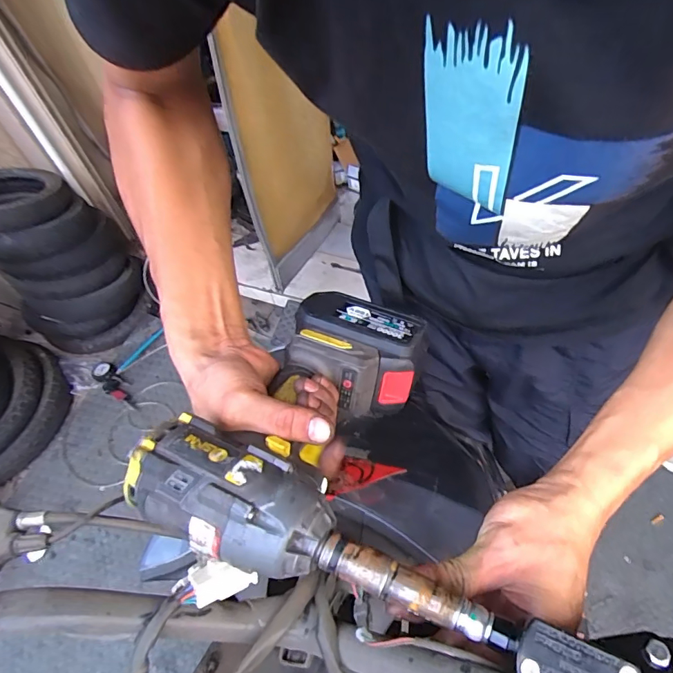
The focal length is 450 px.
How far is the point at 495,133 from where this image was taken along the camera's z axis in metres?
0.237

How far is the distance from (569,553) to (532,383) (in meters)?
0.315

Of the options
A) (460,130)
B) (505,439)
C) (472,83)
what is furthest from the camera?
(505,439)

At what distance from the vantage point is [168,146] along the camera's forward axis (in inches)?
15.12

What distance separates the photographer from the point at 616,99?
0.197 metres

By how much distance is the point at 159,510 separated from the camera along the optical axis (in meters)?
0.256

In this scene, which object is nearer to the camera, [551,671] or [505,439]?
[551,671]

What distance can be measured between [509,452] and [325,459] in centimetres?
48.0

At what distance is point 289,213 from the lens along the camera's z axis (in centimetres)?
147.6

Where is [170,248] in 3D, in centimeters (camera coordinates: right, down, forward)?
(-12.6, -6.5, 37.1)

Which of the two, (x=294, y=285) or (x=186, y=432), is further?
(x=294, y=285)

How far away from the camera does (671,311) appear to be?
29.7cm

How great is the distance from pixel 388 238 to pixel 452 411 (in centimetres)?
33.4

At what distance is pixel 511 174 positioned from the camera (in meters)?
0.257

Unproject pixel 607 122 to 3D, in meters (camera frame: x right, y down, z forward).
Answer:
(0.126, -0.098, 0.207)

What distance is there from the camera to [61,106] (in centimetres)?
165.3

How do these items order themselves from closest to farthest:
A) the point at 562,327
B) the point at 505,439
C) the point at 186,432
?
the point at 186,432, the point at 562,327, the point at 505,439

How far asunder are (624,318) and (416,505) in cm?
30.5

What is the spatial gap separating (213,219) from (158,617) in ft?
0.957

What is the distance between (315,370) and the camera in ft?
1.234

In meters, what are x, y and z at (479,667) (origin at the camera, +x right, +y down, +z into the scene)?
(0.070, 0.161, 0.199)

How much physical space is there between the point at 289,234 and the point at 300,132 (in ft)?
0.997

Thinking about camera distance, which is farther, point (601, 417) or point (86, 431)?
point (86, 431)
